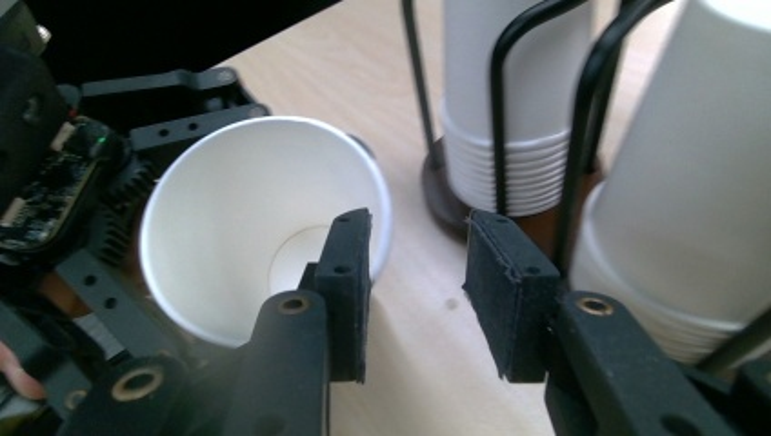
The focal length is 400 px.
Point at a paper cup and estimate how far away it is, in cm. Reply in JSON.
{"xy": [253, 193], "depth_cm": 14.8}
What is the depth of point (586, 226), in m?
0.156
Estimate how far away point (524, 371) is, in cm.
8.0
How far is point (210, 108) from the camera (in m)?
0.153
